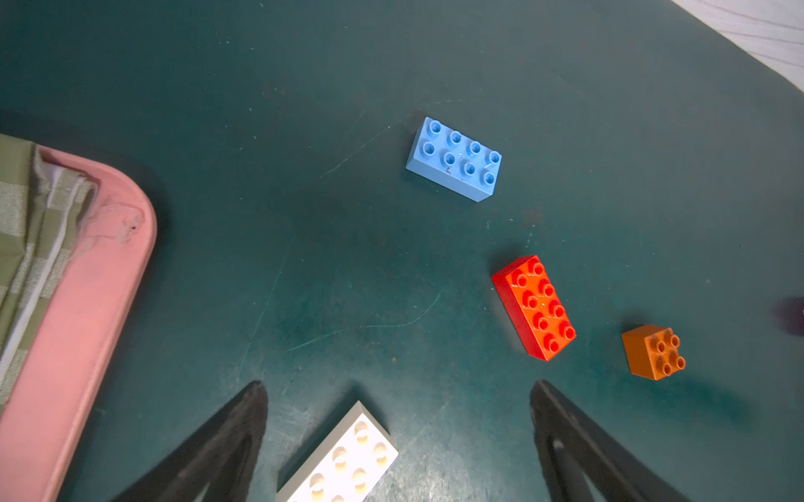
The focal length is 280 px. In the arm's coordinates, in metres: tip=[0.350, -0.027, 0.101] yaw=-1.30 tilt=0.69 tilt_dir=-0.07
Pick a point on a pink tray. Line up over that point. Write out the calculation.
Pink tray: pixel (93, 333)
Spot straight below the gripper: (361, 354)
Error right in the picture ≈ -0.135 m
Error up in the picture ≈ 0.017 m
Picture right, in the arm's axes = (cos(yaw), sin(yaw)) = (cos(-1.30), sin(-1.30)) = (0.267, -0.964)
Picture up, in the arm's axes = (-sin(yaw), cos(yaw)) = (0.964, 0.267)
Move = error right · picture right + error up · picture up = -0.135 · (0.267, -0.964) + 0.017 · (0.964, 0.267) = (-0.020, 0.135) m
Target = tip + move = (0.350, -0.027) + (-0.020, 0.135) = (0.330, 0.108) m
Length of the move = √((-0.020)² + 0.135²) = 0.136 m
Lined up to begin with (within 0.02 m)? 0.136 ≥ 0.02, so no
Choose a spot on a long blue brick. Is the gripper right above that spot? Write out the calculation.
Long blue brick: pixel (450, 159)
Spot straight below the gripper: (361, 354)
Error right in the picture ≈ 0.057 m
Error up in the picture ≈ 0.123 m
Picture right, in the arm's axes = (cos(yaw), sin(yaw)) = (cos(-1.30), sin(-1.30)) = (0.267, -0.964)
Picture up, in the arm's axes = (-sin(yaw), cos(yaw)) = (0.964, 0.267)
Move = error right · picture right + error up · picture up = 0.057 · (0.267, -0.964) + 0.123 · (0.964, 0.267) = (0.134, -0.022) m
Target = tip + move = (0.350, -0.027) + (0.134, -0.022) = (0.484, -0.049) m
Length of the move = √(0.134² + (-0.022)²) = 0.136 m
Lined up (within 0.02 m)? 0.136 ≥ 0.02, so no
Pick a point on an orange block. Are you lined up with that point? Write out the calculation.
Orange block: pixel (651, 344)
Spot straight below the gripper: (361, 354)
Error right in the picture ≈ 0.227 m
Error up in the picture ≈ 0.000 m
Picture right, in the arm's axes = (cos(yaw), sin(yaw)) = (cos(-1.30), sin(-1.30)) = (0.267, -0.964)
Picture up, in the arm's axes = (-sin(yaw), cos(yaw)) = (0.964, 0.267)
Move = error right · picture right + error up · picture up = 0.227 · (0.267, -0.964) + 0.000 · (0.964, 0.267) = (0.061, -0.219) m
Target = tip + move = (0.350, -0.027) + (0.061, -0.219) = (0.411, -0.246) m
Length of the move = √(0.061² + (-0.219)²) = 0.227 m
Lined up (within 0.02 m)? 0.227 ≥ 0.02, so no
